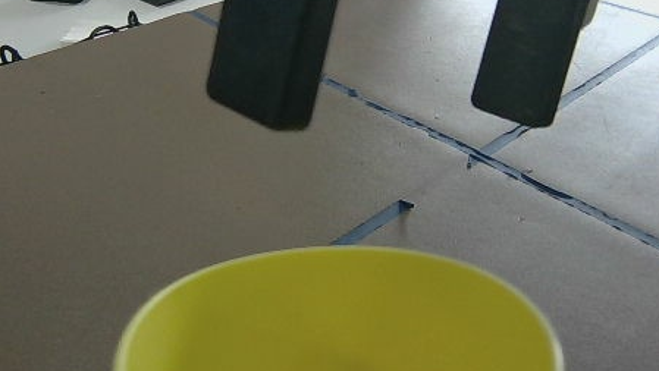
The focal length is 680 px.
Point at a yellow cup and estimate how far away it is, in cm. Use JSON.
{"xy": [317, 340], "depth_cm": 14.0}
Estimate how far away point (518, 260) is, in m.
0.430
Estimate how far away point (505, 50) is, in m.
0.219
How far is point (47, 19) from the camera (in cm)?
103.3
